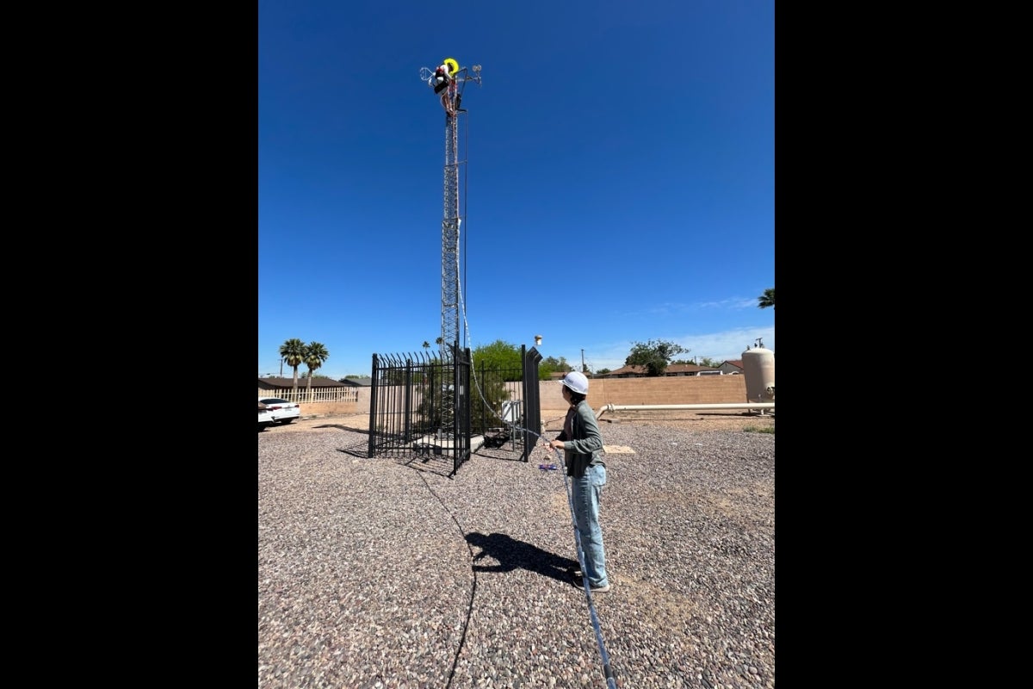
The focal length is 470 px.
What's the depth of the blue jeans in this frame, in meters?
3.76 m
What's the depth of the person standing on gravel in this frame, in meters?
3.77 m
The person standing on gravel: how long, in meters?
1.80 m
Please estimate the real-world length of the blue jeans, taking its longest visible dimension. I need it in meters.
0.94 m
